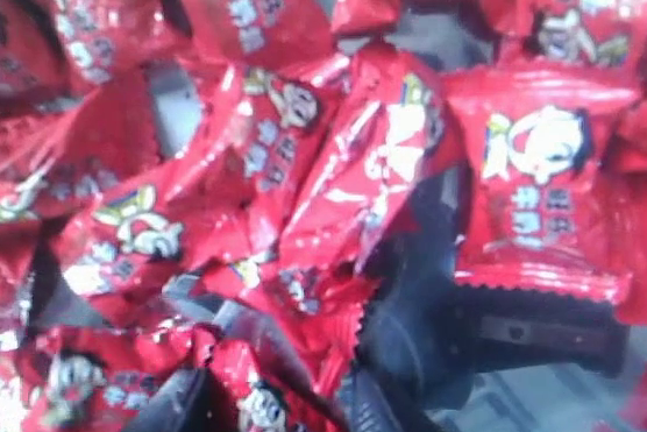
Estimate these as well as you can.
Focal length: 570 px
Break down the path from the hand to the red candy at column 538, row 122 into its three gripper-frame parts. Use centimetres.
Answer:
3.9cm right, then 6.0cm up, then 1.2cm back
